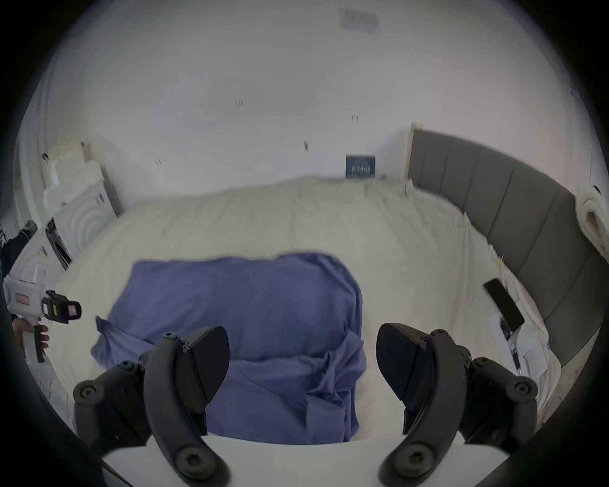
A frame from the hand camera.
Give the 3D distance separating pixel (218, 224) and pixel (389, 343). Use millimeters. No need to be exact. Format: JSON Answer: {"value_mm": 630}
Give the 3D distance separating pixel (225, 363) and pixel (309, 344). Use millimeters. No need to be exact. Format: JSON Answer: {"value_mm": 206}
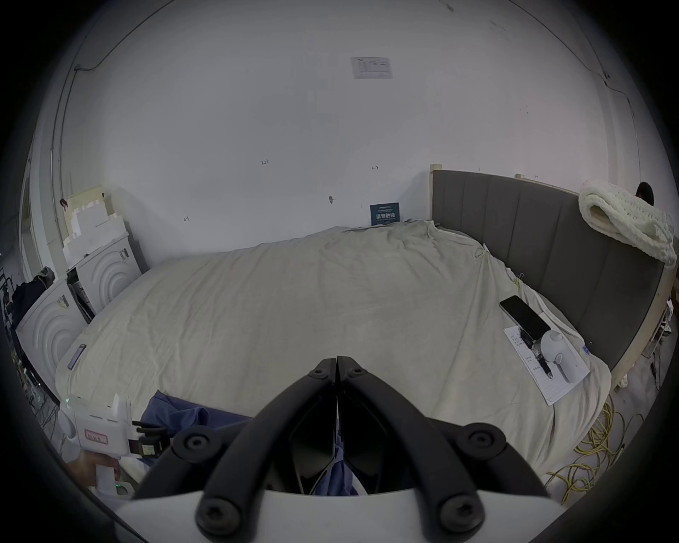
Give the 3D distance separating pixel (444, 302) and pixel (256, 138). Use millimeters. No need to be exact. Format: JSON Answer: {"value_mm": 1184}
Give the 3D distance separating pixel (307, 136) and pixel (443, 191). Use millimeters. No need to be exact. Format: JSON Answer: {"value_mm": 776}
